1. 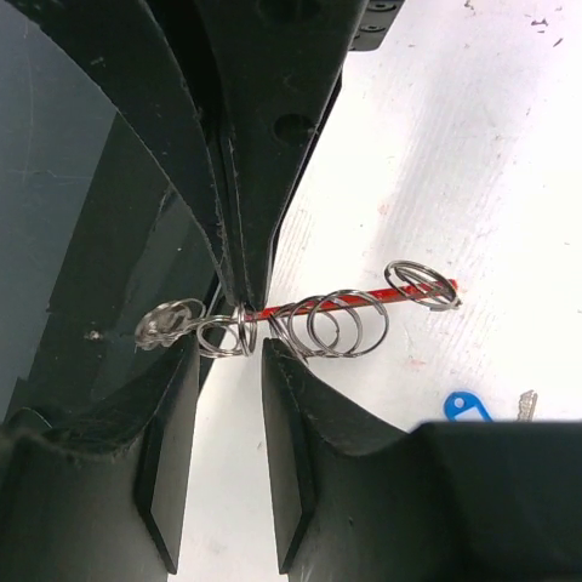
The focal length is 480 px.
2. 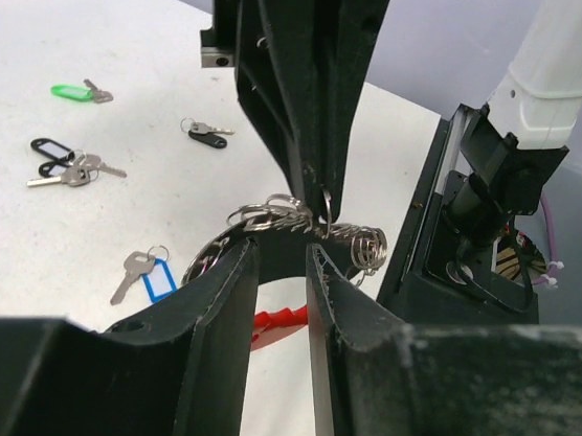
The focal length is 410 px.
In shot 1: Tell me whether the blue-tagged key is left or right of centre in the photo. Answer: right
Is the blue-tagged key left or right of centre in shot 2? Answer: left
